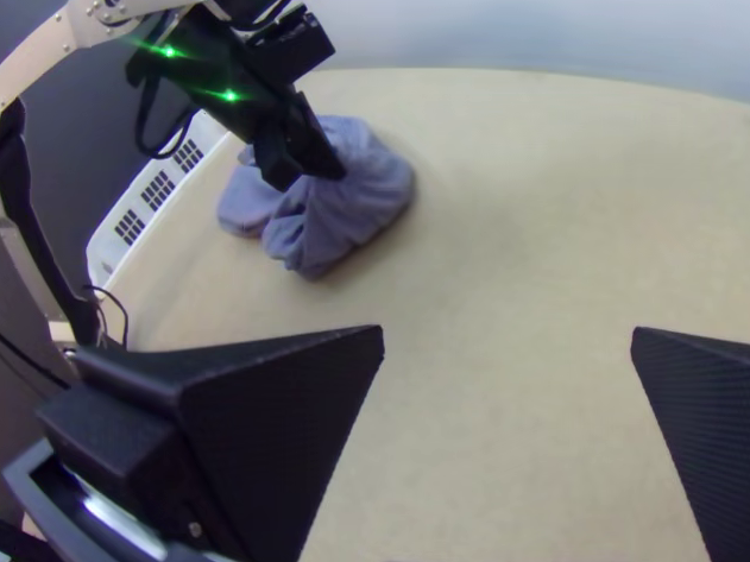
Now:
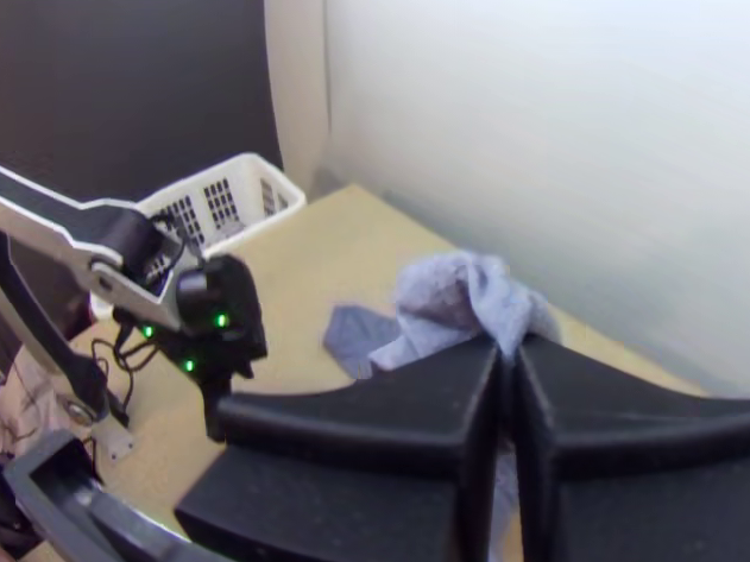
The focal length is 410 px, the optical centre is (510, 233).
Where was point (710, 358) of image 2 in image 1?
[696, 77]
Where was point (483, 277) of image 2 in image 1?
moved
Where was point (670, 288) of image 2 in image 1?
[619, 14]
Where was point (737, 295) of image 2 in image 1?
out of view
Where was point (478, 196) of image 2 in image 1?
[411, 25]
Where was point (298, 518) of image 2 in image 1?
on the gripper
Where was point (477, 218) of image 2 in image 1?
[419, 47]
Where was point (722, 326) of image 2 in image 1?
[689, 33]
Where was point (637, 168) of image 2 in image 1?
out of view
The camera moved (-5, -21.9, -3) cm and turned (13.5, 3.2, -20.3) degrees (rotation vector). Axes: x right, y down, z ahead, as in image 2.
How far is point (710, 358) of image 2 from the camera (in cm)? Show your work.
In image 1: (696, 77)
Lens distortion: too large to triangulate
Estimated depth ≈ 63.5 cm
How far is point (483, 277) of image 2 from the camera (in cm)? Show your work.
In image 1: it moved, so can't triangulate
Estimated depth ≈ 10.0 cm
